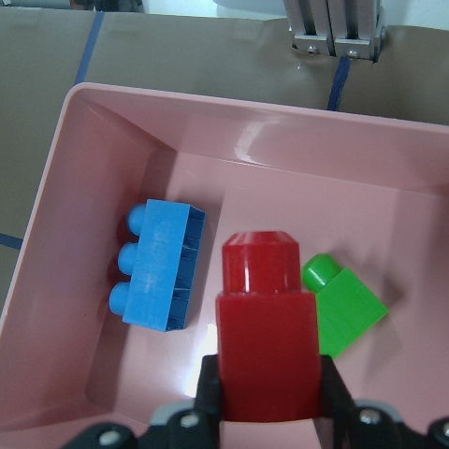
Q1. To put a marker next to the red block at (268, 357) on the side farthest from the blue block at (159, 262), should it go on the right or left of the red block at (268, 357) in the photo?
A1. Right.

Q2. If a ripple spread out evenly in all directions from the camera, which object would it pass second, the blue block at (159, 262) or the red block at (268, 357)?
A2. The blue block.

Q3. Working right-to-left across the frame, which of the red block at (268, 357) and the blue block at (159, 262) gets handled last, the red block at (268, 357) or the blue block at (159, 262)?
A3. The blue block.

Q4. If you swept your eyes up from the bottom edge of the picture, which of the blue block at (159, 262) or the red block at (268, 357) would you come to first?
A4. The red block.

Q5. When handing tools across in bottom-to-top image order, which of the red block at (268, 357) or the blue block at (159, 262) passes over first?
A5. The red block.

